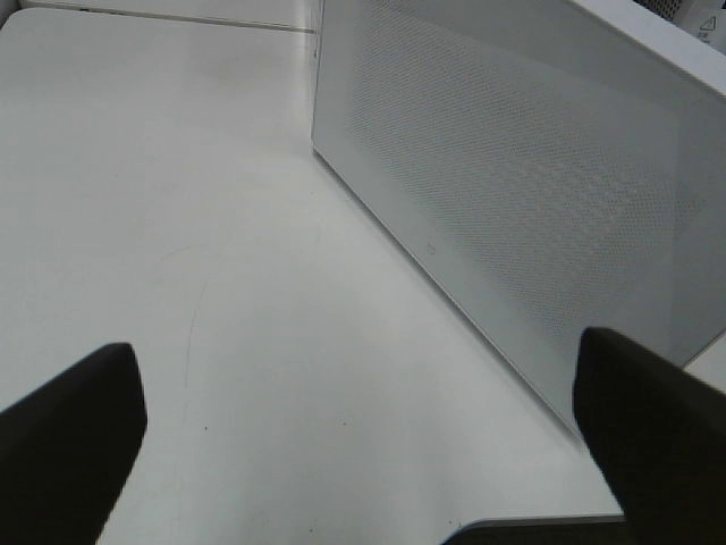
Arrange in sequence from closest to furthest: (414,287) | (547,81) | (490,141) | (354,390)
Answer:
(547,81)
(490,141)
(354,390)
(414,287)

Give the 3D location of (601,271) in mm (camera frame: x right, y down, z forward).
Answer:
(131, 13, 306)

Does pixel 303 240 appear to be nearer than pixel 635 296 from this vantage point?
No

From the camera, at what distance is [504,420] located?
38.6cm

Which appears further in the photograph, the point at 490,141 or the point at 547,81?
the point at 490,141

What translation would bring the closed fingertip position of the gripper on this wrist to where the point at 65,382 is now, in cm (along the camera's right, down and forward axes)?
(-5.1, -0.8, -2.2)

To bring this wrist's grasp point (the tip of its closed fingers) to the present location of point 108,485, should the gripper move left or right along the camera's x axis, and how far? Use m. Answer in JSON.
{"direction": "left", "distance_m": 0.047}

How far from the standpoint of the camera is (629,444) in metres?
0.10

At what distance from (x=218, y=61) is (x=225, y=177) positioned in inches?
7.61

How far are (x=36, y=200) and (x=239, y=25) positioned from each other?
34.1 centimetres

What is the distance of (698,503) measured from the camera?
8.3 centimetres

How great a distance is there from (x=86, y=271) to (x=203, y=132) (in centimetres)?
18.8

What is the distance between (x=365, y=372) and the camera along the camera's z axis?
398 millimetres

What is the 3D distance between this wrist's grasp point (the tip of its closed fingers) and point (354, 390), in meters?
0.28

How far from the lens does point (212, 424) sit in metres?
0.36

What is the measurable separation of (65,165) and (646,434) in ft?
1.72

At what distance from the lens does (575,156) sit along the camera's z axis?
29.3cm

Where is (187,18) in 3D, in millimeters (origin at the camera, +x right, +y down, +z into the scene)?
(-211, -279, 688)

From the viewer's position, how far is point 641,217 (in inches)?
10.80

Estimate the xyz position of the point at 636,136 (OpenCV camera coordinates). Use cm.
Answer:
(12.7, -5.1, 26.1)

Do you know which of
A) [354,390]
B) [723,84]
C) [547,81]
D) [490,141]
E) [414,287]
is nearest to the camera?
[723,84]

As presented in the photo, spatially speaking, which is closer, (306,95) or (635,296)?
(635,296)

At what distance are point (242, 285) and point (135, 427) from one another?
0.32m

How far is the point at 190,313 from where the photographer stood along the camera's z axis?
1.363ft

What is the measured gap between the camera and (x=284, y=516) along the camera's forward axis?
13.03 inches

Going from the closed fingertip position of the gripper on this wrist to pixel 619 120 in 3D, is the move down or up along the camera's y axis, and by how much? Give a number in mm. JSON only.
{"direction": "up", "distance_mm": 91}

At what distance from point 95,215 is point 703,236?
0.43 m
